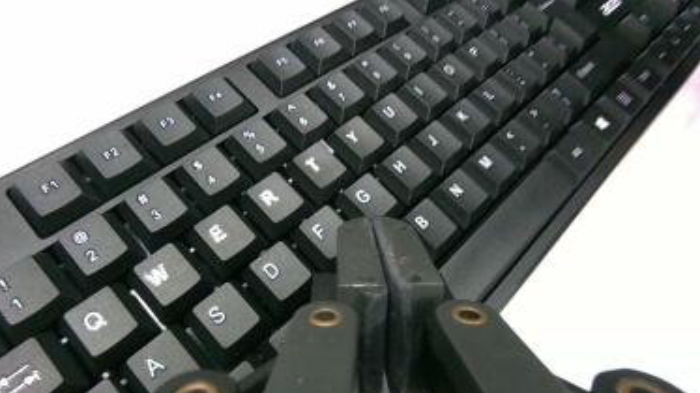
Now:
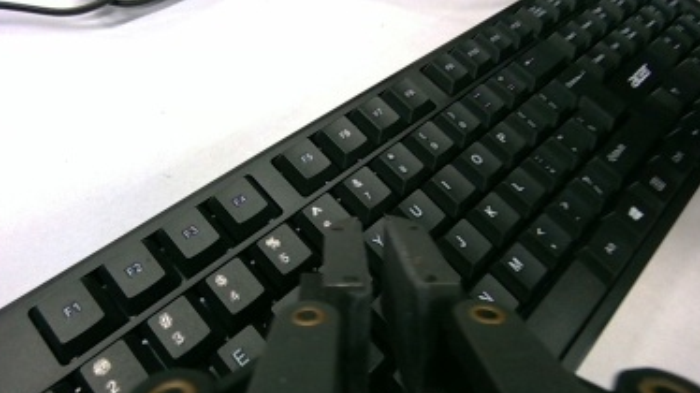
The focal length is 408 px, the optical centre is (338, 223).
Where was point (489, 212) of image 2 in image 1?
[461, 117]
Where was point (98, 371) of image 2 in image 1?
[77, 240]
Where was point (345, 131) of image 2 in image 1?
[320, 40]
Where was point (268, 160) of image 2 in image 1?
[245, 64]
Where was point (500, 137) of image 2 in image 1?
[473, 51]
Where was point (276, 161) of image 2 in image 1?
[252, 66]
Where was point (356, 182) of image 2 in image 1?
[330, 84]
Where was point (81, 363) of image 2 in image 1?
[60, 236]
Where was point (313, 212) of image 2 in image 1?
[288, 108]
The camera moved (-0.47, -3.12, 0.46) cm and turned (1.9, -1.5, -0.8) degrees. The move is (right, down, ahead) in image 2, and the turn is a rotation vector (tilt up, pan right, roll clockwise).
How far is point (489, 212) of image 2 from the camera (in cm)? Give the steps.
Match in image 1: (461, 117)
Lens distortion: small
Corrected for the turn = (461, 117) rotated by (-1.9, 1.5, 0.8) degrees = (473, 132)
Disparity in y = 132 - 212 = -80 px
Pixels from centre = 132 - 223 = -91 px
Depth = (focal length * move down - pixels from centre * move ahead) / disparity = (408 * (-3.12) - (-91) * 0.46) / (-80) = (-1272.96 - (-41.86)) / (-80) = -1231.1 / (-80) = 15.4 cm
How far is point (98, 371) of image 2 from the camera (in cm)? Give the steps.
Match in image 1: (77, 240)
Lens distortion: small
Corrected for the turn = (77, 240) rotated by (-1.9, 1.5, 0.8) degrees = (91, 250)
Disparity in y = 250 - 371 = -121 px
Pixels from centre = 250 - 223 = 27 px
Depth = (focal length * move down - pixels from centre * move ahead) / disparity = (408 * (-3.12) - 27 * 0.46) / (-121) = (-1272.96 - 12.42) / (-121) = -1285.38 / (-121) = 10.6 cm
